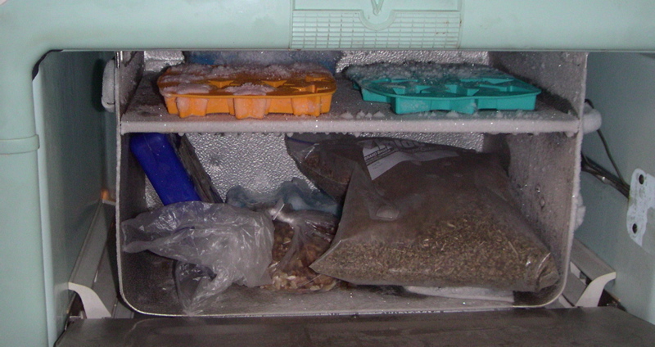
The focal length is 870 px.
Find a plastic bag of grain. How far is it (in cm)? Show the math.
Location: (427, 218)
Edge pixels: (295, 156), (555, 267)
Size in pixels = sqrt((555 - 295)^2 + (267 - 156)^2) = 283 px
Real size: about 30.4 cm
Depth = focal length * real size / size in pixels = 870 * 30.4 / 283 = 93.5 cm
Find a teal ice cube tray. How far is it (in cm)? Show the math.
Location: (441, 87)
Edge pixels: (346, 74), (536, 94)
Size in pixels = sqrt((536 - 346)^2 + (94 - 74)^2) = 191 px
Real size: about 20.0 cm
Depth = focal length * real size / size in pixels = 870 * 20.0 / 191 = 91.1 cm
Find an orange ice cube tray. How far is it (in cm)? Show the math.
Location: (247, 89)
Edge pixels: (160, 89), (336, 89)
Size in pixels = 336 - 160 = 176 px
Real size: about 17.4 cm
Depth = focal length * real size / size in pixels = 870 * 17.4 / 176 = 86.0 cm
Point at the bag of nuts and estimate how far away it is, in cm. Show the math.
Location: (300, 250)
Edge pixels: (295, 292), (304, 210)
Size in pixels = sqrt((304 - 295)^2 + (292 - 210)^2) = 82 px
Real size: about 9.4 cm
Depth = focal length * real size / size in pixels = 870 * 9.4 / 82 = 99.7 cm
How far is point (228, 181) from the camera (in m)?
1.170
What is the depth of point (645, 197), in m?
0.882
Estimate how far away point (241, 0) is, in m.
0.741
